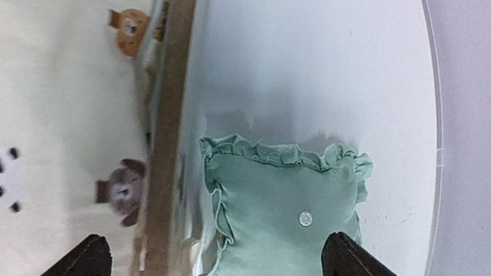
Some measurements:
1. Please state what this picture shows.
A ruffled green fabric item with a round, button-like detail lies against a pale surface, beside a brown edge and a light fabric with animal-like and dark patterns.
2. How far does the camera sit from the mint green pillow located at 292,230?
21.5 centimeters
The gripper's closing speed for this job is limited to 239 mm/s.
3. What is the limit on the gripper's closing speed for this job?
239 mm/s
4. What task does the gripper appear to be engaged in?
Possibly handling a ruffled fabric item
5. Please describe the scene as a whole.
A green fabric piece with ruffled edges rests beside a brown, narrow edge that runs down the view. To the left is a light cloth printed with brown and dark shapes, and to the right are smooth, pale surfaces. Two dark gripper tips are visible at the bottom of the view.
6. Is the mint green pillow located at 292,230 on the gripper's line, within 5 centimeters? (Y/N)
N
